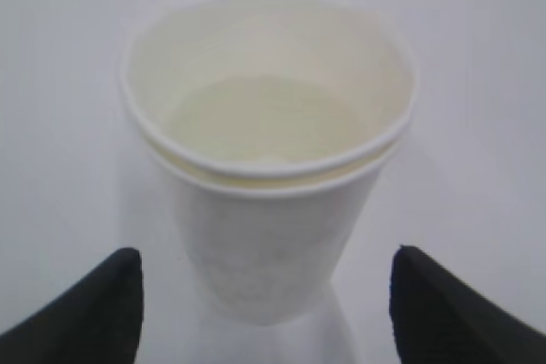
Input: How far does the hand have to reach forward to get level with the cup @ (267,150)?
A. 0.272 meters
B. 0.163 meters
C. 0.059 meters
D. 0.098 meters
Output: C.
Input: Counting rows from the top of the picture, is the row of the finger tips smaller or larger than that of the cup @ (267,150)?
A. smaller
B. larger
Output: B.
